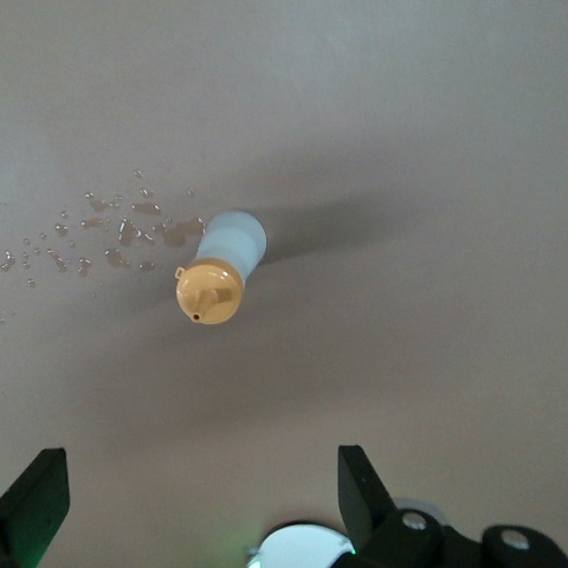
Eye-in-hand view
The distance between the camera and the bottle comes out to 42.9 cm.
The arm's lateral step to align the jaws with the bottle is 1.2 cm to the right.
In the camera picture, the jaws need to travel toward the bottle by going up.
